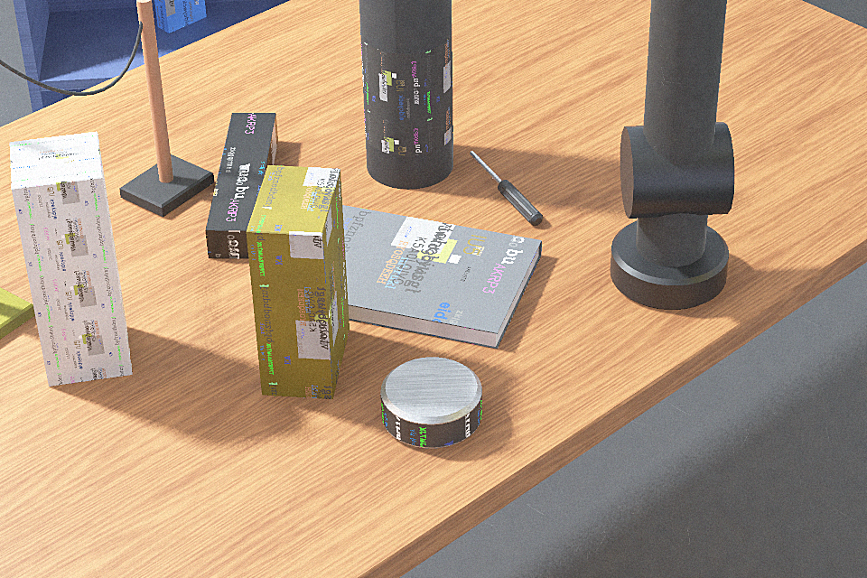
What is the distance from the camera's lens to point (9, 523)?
148.2cm

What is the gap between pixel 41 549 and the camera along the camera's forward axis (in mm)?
1459

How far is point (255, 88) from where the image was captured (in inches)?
78.78

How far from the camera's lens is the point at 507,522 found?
251.8 cm

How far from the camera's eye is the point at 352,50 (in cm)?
206.3

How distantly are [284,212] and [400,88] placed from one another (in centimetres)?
30.5

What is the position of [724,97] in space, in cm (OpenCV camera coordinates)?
(30.9, -20.4, 197.2)

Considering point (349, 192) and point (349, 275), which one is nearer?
point (349, 275)

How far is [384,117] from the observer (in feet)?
5.908

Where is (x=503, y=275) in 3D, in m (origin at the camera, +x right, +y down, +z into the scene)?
(0.064, -0.013, 1.701)

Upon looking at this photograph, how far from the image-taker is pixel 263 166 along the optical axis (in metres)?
1.820

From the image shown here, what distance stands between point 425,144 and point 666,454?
3.109ft

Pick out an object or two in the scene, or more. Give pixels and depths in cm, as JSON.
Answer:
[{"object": "box", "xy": [299, 281], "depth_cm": 151.9}]

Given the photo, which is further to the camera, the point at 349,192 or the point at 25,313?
the point at 349,192

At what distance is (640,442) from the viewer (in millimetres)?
2639

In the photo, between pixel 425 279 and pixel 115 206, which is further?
pixel 115 206

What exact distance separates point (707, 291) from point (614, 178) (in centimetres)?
21.9

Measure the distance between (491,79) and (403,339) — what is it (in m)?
0.453
